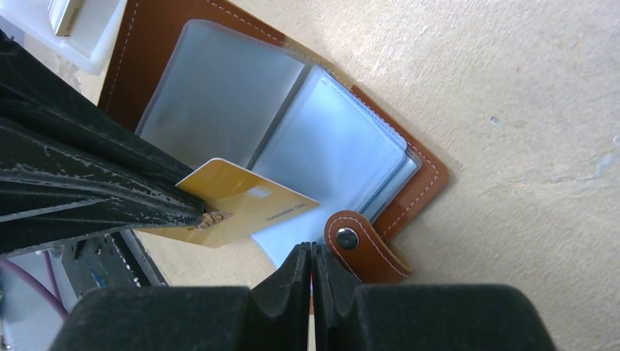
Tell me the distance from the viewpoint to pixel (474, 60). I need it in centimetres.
11.5
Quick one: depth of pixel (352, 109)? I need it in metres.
0.137
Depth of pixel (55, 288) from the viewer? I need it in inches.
16.6
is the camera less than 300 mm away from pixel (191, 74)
Yep
